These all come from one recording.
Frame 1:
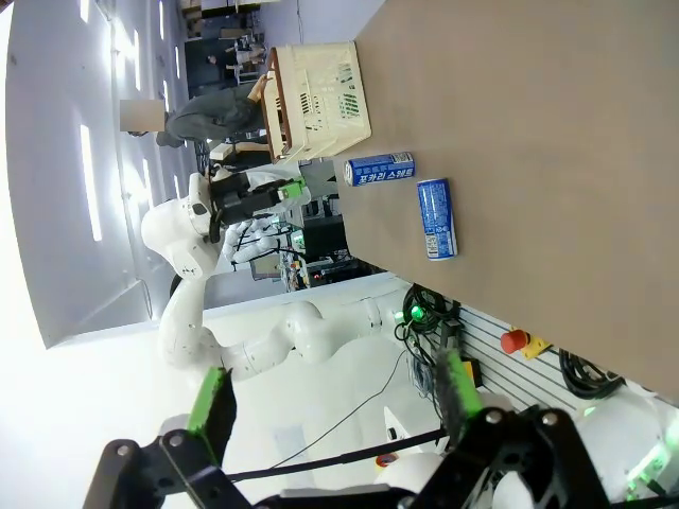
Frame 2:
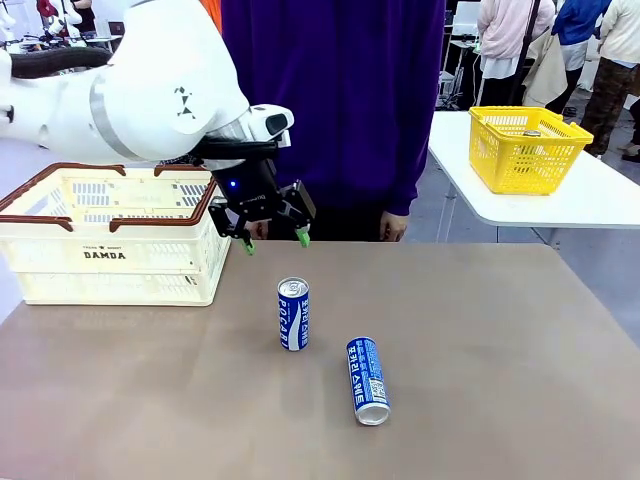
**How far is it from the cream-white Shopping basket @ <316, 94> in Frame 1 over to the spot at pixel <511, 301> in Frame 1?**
about 632 millimetres

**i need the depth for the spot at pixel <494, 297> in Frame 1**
about 562 millimetres

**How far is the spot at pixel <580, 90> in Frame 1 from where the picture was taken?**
about 314 millimetres

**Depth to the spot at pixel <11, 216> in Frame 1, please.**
about 1543 millimetres

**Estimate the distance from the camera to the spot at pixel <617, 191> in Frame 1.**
about 305 millimetres

